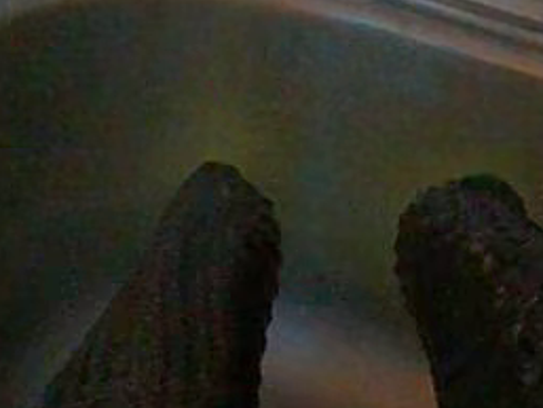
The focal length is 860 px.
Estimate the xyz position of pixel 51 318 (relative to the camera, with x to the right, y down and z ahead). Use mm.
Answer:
(-82, 42, 319)

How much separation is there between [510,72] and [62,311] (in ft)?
0.633

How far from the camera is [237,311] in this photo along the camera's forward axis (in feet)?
0.258

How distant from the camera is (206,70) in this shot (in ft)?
1.041

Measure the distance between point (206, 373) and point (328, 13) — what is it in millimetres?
266

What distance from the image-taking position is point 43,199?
0.288 m

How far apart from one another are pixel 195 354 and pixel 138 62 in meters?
0.243

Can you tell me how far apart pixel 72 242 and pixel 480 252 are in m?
0.247

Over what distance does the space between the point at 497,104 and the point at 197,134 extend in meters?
0.117

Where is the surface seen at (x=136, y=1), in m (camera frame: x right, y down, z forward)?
(-0.049, -0.072, 0.297)

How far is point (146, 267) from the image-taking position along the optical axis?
0.082m

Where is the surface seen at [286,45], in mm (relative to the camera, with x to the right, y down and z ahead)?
(5, -61, 322)

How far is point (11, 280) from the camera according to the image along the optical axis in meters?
0.291

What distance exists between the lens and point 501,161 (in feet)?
1.109

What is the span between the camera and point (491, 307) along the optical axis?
7.9cm

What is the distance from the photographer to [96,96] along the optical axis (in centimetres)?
29.1

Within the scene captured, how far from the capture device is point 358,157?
0.341 m
